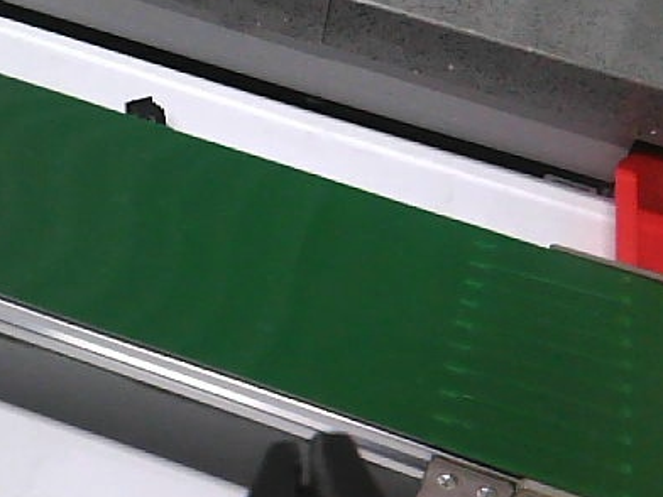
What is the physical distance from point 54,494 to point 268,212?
0.534 feet

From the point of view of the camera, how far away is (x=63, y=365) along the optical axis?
0.353m

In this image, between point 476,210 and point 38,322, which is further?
point 476,210

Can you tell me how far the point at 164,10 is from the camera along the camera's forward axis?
60.9cm

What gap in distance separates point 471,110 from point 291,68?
0.436ft

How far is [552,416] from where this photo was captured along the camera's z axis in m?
0.346

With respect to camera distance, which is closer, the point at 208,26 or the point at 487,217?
the point at 487,217

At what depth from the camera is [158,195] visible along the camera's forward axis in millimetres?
405

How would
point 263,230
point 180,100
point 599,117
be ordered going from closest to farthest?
point 263,230
point 599,117
point 180,100

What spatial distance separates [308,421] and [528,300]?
13.0cm

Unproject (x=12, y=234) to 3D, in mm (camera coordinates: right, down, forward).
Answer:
(-142, -6, 368)

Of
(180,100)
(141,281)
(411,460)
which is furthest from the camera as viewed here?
(180,100)

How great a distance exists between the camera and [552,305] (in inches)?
15.71

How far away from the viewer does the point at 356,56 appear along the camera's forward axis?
0.581 m

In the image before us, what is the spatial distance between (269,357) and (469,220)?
25.1 cm

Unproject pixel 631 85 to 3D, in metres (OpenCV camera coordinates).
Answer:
(0.188, -0.102, 0.536)

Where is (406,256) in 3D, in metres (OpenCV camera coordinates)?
(0.037, 0.004, 0.406)

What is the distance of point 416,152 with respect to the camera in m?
0.605

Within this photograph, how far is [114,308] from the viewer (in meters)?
0.347

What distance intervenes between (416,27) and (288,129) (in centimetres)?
11.5

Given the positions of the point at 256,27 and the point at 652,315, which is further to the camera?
the point at 256,27

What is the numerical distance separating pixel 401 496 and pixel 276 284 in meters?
0.107

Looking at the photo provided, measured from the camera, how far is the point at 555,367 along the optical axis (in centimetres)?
36.8
